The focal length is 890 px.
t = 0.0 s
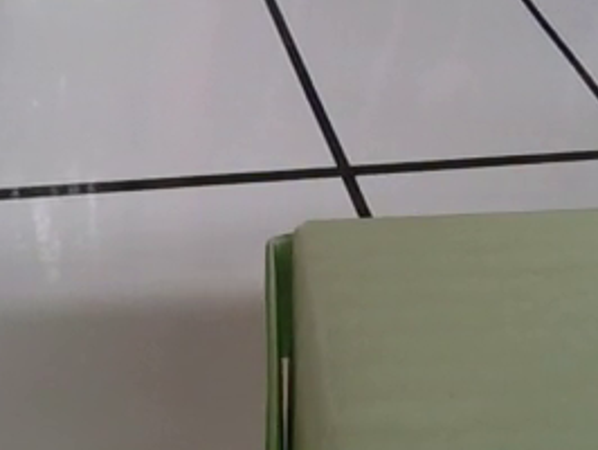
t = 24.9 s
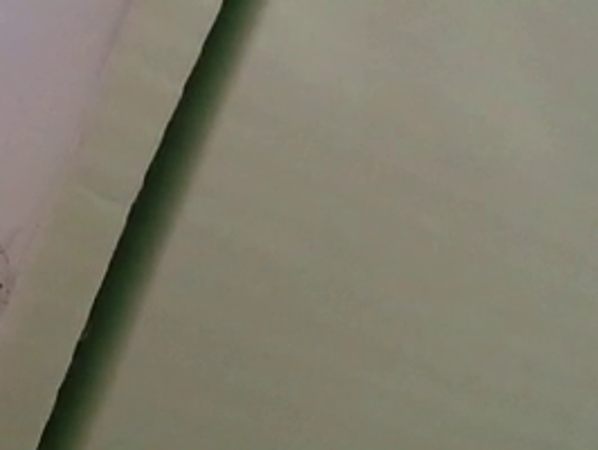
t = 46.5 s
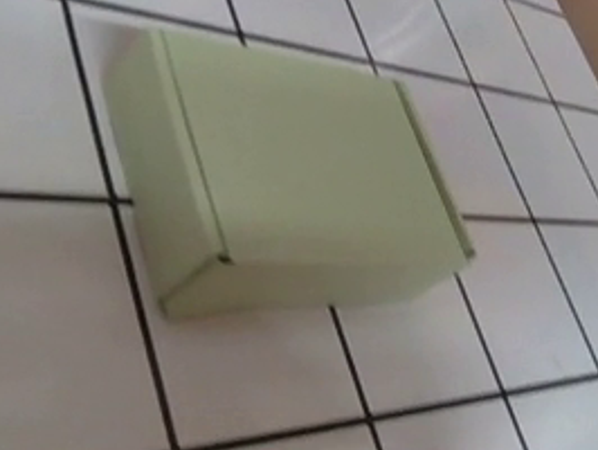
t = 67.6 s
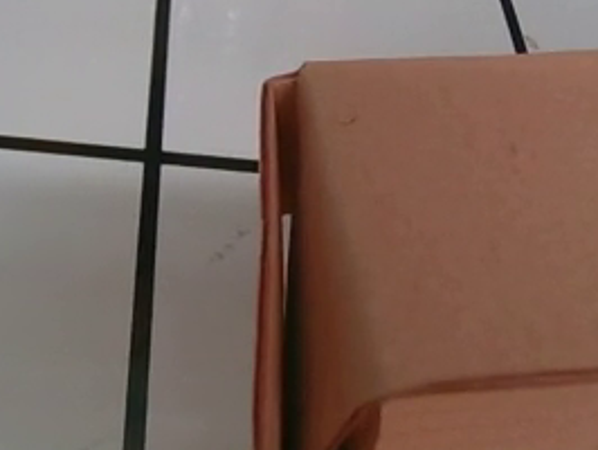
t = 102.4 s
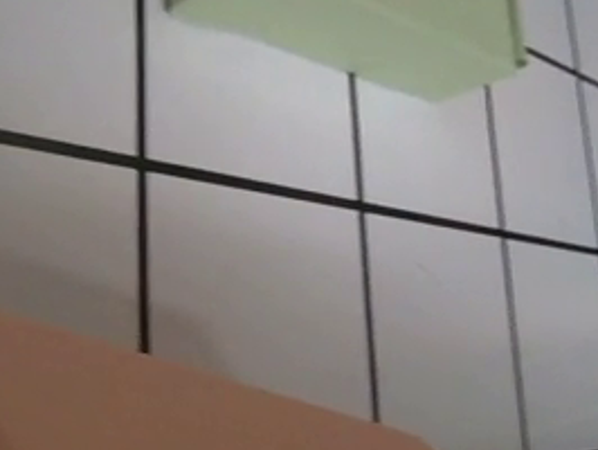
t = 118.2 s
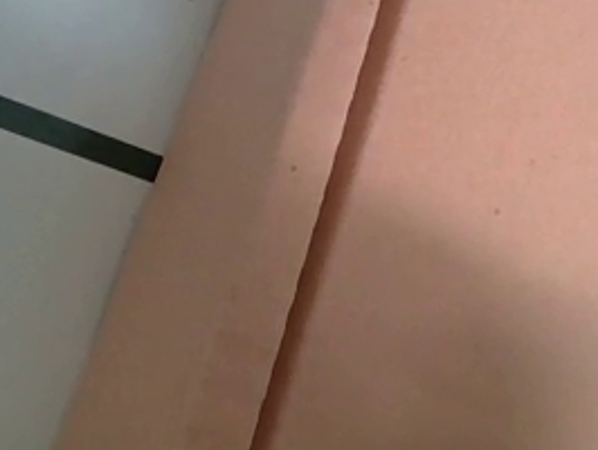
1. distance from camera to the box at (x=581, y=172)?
Roughly 10.3 cm.
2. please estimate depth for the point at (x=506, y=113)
Its depth is about 9.8 cm.
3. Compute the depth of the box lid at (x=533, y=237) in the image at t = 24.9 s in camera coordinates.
That's 10.3 cm.
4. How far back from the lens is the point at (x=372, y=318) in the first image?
I'd say 7.4 cm.
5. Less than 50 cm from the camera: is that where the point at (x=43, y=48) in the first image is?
yes
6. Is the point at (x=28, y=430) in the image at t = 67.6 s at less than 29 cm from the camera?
yes
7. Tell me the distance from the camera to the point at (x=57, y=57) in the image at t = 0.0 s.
The depth is 25.8 cm.
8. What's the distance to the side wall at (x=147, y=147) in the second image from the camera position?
Depth: 8.8 cm.
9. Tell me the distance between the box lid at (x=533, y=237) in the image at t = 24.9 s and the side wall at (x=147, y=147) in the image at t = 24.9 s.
4.6 cm or so.
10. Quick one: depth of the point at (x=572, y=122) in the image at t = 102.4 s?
Looks like 47.4 cm.
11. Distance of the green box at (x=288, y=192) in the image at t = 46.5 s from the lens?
The camera is 35.1 cm from the green box at (x=288, y=192) in the image at t = 46.5 s.
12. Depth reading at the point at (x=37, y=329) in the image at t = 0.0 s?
The depth is 19.3 cm.
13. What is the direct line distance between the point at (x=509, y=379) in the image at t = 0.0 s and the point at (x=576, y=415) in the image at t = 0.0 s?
About 0.6 cm apart.
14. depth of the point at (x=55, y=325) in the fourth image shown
It's 16.8 cm away.
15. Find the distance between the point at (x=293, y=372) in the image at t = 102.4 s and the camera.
It's roughly 28.8 cm from the lens.
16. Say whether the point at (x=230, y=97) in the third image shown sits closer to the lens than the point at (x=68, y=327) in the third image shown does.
no
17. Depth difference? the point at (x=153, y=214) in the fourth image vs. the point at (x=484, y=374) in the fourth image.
That's about 13.3 cm.
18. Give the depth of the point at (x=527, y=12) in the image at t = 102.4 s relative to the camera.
Depth: 45.9 cm.
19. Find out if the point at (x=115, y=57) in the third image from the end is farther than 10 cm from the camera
yes
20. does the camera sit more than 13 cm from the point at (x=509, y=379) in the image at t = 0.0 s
no
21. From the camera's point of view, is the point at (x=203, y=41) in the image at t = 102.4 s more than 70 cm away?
no
